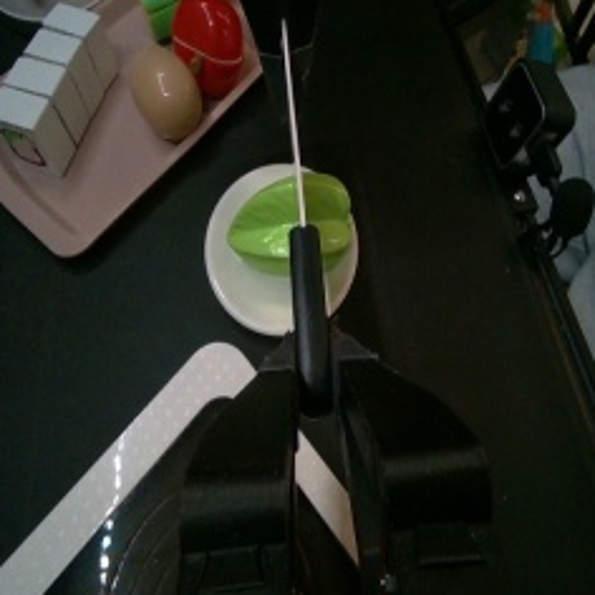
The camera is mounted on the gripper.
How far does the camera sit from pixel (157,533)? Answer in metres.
In this image, the depth of pixel (157,533) is roughly 0.17 m.

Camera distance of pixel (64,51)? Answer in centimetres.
The estimated depth of pixel (64,51) from the camera is 28 cm.

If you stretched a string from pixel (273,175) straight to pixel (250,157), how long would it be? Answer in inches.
Pixel (273,175) and pixel (250,157) are 1 in apart.

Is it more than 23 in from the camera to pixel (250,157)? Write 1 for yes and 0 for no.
0

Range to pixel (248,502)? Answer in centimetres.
The camera is separated from pixel (248,502) by 7 cm.

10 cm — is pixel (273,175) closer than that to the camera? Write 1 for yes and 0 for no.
0

